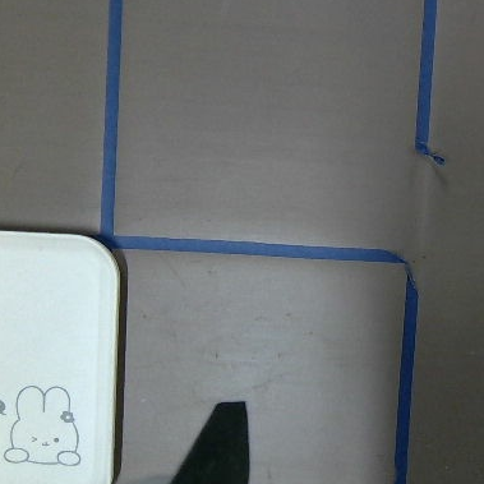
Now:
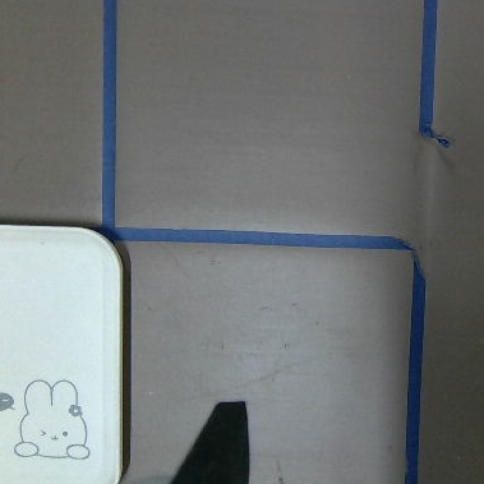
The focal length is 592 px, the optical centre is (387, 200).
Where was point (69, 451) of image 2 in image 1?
[60, 457]
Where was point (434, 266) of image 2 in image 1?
[427, 279]
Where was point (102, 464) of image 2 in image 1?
[93, 470]
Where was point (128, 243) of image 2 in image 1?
[126, 251]
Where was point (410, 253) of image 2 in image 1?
[403, 266]
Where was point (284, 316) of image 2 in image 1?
[278, 325]
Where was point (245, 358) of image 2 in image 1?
[239, 366]
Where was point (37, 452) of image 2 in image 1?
[27, 458]
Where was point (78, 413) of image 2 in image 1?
[70, 419]
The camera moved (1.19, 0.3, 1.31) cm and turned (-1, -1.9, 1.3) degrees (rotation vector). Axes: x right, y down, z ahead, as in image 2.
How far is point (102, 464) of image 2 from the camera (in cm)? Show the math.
In image 1: (93, 470)
Lens distortion: small
Corrected for the turn = (93, 470) rotated by (1, 1.9, -1.3) degrees = (125, 460)
Parallax in x = 125 - 102 = 23 px
Pixels from centre = 125 - 387 = -262 px
Depth = (focal length * move right - pixels from centre * move ahead) / parallax = (592 * 1.19 - (-262) * 1.31) / 23 = (704.48 - (-343.22)) / 23 = 1047.7 / 23 = 45.6 cm
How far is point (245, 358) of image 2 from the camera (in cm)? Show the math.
In image 1: (239, 366)
Lens distortion: small
Corrected for the turn = (239, 366) rotated by (1, 1.9, -1.3) degrees = (264, 357)
Parallax in x = 264 - 245 = 19 px
Pixels from centre = 264 - 387 = -123 px
Depth = (focal length * move right - pixels from centre * move ahead) / parallax = (592 * 1.19 - (-123) * 1.31) / 19 = (704.48 - (-161.13)) / 19 = 865.61 / 19 = 45.6 cm
